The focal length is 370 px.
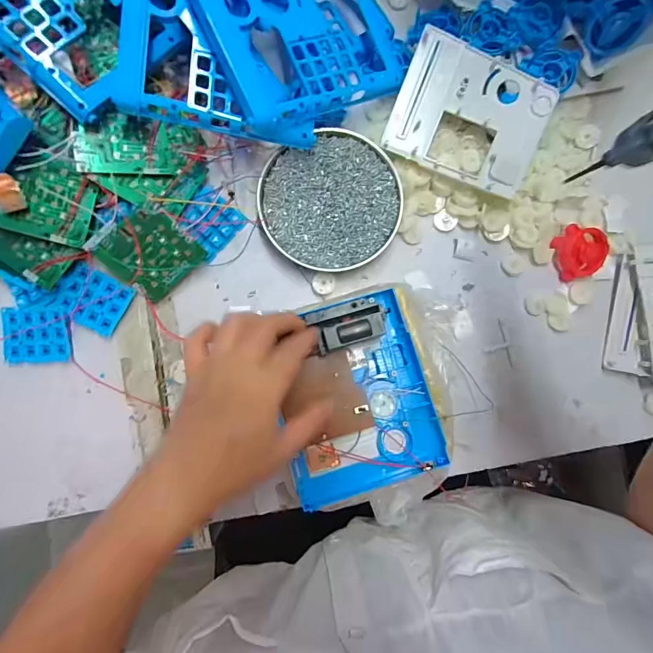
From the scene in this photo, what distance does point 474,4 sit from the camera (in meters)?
0.375

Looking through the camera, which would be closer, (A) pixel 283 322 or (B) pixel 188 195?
(A) pixel 283 322

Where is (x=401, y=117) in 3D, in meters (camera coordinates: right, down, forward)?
(0.073, -0.204, 0.364)

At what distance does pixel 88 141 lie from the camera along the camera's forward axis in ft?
1.018

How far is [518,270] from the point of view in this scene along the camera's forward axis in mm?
384

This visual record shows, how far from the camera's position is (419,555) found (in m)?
0.316

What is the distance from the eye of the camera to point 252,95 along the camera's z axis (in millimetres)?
300

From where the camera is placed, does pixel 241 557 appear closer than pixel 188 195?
No

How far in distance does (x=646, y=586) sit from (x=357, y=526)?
0.729ft

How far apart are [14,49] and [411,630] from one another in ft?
1.680

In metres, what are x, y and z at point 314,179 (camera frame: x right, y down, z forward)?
(-0.012, -0.145, 0.366)

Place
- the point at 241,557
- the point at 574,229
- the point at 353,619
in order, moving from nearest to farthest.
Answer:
the point at 353,619, the point at 574,229, the point at 241,557

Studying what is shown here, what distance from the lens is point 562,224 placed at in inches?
15.09

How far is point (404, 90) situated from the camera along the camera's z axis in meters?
0.362

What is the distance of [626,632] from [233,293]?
1.276 feet

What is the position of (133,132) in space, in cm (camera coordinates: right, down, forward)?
(-17.0, -17.1, 32.7)

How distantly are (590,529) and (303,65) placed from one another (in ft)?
1.571

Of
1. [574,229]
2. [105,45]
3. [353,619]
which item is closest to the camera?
[353,619]

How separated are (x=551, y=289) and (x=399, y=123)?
0.757 feet

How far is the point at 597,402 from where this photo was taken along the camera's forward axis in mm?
386

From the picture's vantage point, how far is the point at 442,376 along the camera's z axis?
1.213 ft

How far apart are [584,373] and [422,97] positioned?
325mm

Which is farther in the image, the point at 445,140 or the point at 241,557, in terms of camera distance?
the point at 241,557
